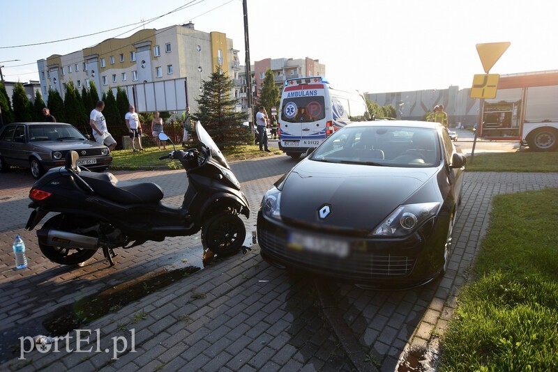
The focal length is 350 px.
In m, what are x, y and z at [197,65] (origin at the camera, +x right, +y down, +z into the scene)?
(-11.58, -17.15, 49.69)

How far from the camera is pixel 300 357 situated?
252cm

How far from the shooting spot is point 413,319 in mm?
2957

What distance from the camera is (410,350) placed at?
8.46ft

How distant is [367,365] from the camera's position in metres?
2.41

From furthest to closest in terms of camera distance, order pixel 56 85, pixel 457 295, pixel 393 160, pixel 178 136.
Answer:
pixel 56 85
pixel 178 136
pixel 393 160
pixel 457 295

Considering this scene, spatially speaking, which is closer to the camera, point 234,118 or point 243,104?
point 234,118

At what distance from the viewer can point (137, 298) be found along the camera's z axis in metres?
3.40

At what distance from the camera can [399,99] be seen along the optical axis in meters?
72.4

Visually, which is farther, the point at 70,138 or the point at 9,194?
the point at 70,138

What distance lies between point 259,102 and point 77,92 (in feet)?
131

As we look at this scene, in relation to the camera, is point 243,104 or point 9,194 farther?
point 243,104

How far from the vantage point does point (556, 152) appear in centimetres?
1371

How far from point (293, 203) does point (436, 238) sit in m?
1.31

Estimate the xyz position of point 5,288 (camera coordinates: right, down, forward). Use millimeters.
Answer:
(-2857, 1069, 3646)

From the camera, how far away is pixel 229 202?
4.44 meters

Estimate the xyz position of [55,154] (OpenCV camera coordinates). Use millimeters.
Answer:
(-5947, -844, 9273)

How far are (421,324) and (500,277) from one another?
1149 mm

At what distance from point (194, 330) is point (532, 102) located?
16484 millimetres

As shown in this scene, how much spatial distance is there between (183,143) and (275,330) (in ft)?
45.5

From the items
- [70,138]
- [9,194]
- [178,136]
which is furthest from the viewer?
[178,136]

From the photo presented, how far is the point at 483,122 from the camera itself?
15.7 m

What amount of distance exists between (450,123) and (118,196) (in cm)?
7362
